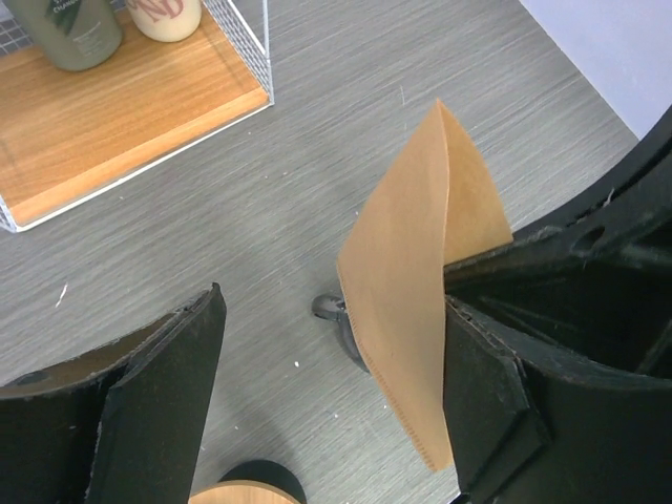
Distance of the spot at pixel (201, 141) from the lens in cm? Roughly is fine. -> ~46 centimeters.
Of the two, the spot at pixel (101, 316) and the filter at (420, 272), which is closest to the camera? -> The filter at (420, 272).
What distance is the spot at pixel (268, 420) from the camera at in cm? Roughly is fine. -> ~39 centimeters.
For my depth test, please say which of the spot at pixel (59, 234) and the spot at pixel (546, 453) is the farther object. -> The spot at pixel (59, 234).
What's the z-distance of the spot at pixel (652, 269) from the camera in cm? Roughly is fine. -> ~10 centimeters.
